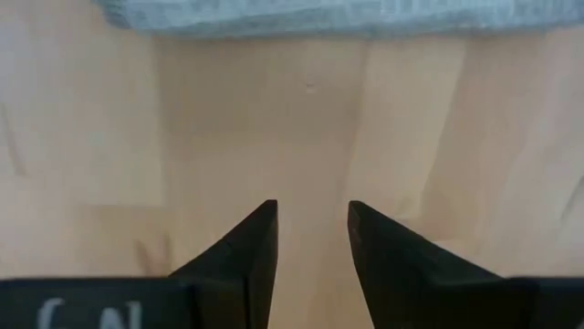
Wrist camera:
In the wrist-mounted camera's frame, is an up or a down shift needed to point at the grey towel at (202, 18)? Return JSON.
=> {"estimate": "up"}
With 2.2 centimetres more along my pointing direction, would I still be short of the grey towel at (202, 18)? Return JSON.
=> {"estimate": true}
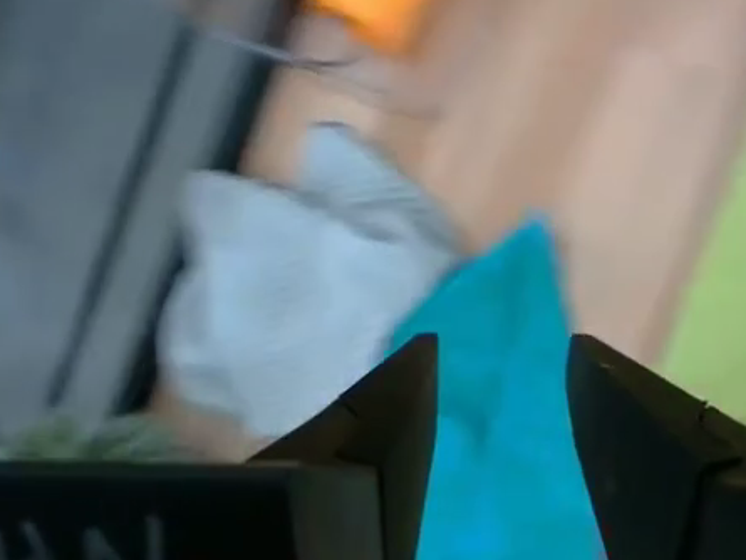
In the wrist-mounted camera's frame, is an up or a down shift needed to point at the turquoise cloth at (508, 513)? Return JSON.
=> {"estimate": "down"}
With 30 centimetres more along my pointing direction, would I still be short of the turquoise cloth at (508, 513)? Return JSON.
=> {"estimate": false}
